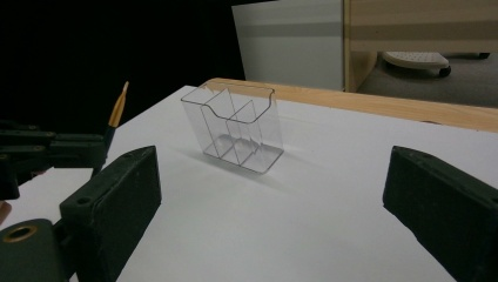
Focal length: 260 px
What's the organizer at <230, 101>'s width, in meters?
0.13 meters.
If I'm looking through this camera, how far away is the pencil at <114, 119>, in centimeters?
23 centimeters.
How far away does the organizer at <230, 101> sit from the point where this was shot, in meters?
0.38 meters.
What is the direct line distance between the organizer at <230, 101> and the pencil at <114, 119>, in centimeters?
18 centimeters.
